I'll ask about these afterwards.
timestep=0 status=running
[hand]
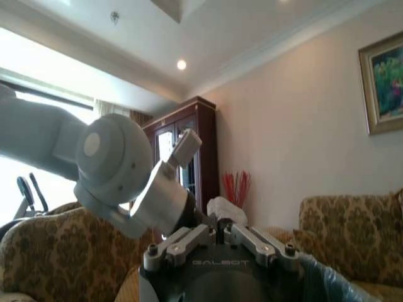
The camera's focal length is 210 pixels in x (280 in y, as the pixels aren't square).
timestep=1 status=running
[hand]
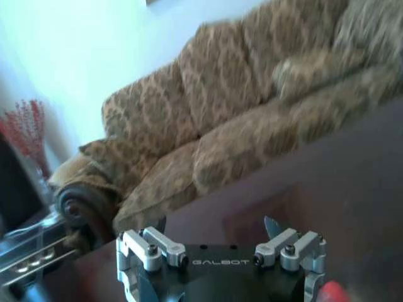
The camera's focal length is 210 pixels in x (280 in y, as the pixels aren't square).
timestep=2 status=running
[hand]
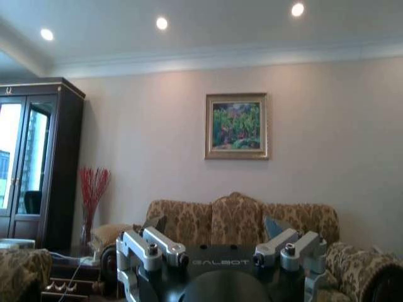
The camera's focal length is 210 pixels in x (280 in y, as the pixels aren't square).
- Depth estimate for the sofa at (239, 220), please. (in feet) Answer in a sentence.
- Looking through the camera, the sofa at (239, 220) is about 7.3 ft away.
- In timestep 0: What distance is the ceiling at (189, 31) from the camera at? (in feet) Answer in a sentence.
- From the look of it, the ceiling at (189, 31) is 8.2 ft from the camera.
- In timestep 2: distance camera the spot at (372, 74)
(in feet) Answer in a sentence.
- The spot at (372, 74) has a depth from the camera of 8.3 ft.
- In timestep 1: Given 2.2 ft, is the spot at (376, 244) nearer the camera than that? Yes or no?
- Yes.
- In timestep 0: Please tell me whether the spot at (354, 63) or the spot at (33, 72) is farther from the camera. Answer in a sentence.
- Of the two, the spot at (354, 63) and the spot at (33, 72), the farther is the spot at (33, 72).
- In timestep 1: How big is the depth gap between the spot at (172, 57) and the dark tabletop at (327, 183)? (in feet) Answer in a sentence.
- Measured from the camera, the spot at (172, 57) sits behind the dark tabletop at (327, 183) by 4.6 ft.
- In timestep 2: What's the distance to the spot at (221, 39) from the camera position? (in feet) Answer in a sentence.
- The camera depth at the spot at (221, 39) is 8.6 ft.
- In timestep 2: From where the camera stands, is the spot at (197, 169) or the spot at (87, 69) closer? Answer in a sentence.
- In the comparison between the spot at (197, 169) and the spot at (87, 69), the closer to the camera is the spot at (197, 169).
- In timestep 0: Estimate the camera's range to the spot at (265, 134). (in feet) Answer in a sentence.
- From the lens, the spot at (265, 134) is about 8.8 ft away.
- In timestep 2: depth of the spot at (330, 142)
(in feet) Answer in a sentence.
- The spot at (330, 142) is at a depth of 8.2 ft.
